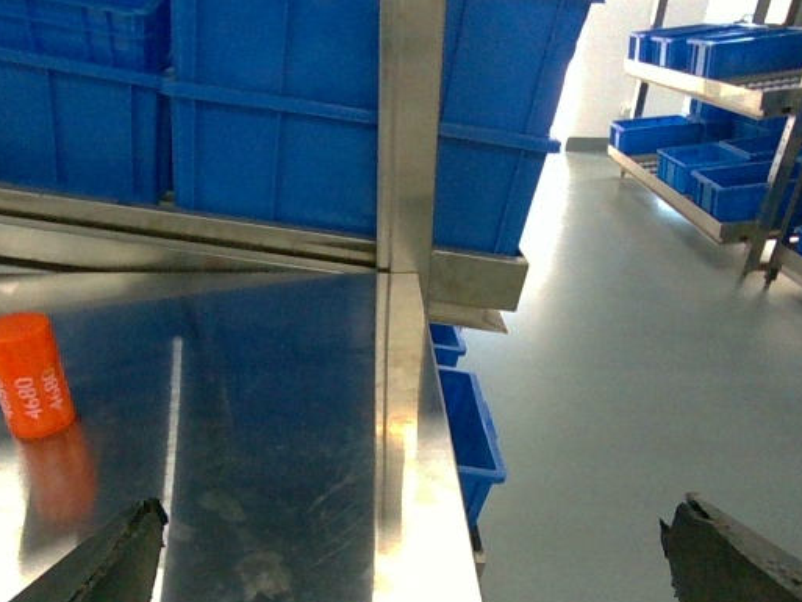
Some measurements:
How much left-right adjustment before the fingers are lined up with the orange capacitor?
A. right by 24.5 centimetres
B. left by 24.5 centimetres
B

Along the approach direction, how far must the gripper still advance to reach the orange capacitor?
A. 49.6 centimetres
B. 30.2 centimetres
B

